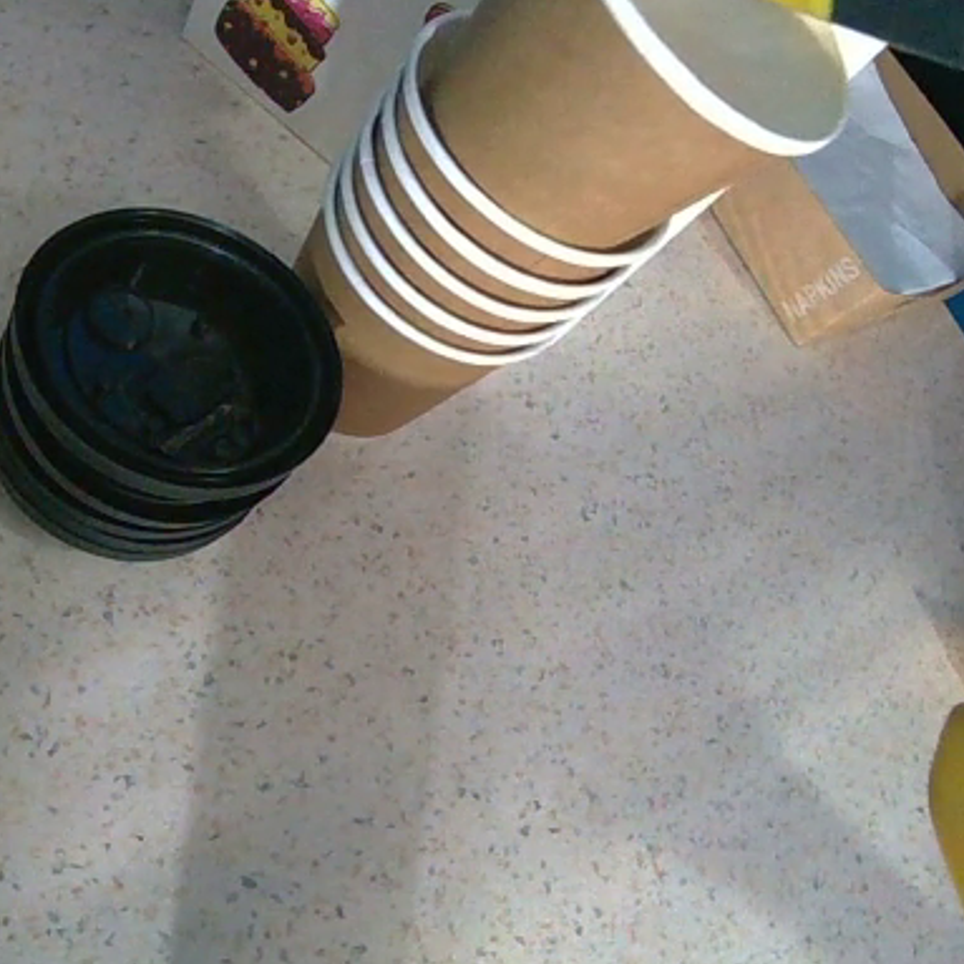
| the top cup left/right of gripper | right |
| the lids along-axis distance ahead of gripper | 7.0 in |
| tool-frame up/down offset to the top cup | up: 1.6 in |
